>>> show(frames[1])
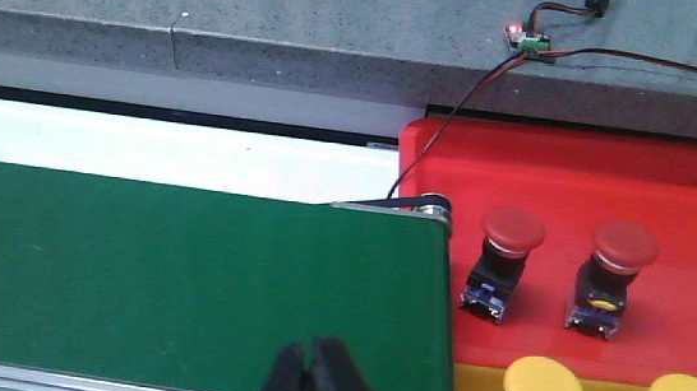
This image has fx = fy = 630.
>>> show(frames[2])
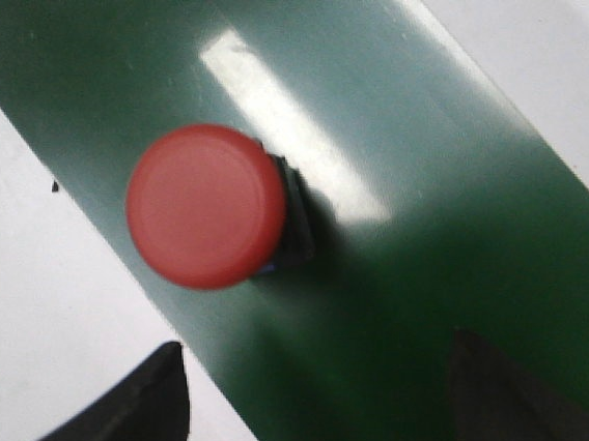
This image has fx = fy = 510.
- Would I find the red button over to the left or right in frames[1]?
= right
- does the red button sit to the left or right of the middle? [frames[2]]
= left
